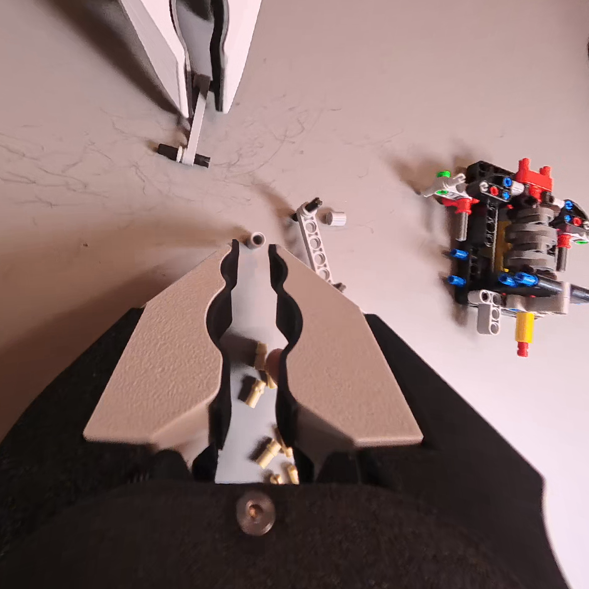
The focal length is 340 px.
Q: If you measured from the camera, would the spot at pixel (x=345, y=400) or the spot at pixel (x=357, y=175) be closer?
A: spot at pixel (x=345, y=400)
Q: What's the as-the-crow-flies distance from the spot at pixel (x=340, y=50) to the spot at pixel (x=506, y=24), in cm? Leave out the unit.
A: 14.9
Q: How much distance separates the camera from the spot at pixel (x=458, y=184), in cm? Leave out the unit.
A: 19.4
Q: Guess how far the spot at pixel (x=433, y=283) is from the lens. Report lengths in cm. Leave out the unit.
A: 20.4
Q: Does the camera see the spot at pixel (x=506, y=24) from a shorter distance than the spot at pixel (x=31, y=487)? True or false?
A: false
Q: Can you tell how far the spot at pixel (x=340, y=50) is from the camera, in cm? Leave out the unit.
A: 19.4
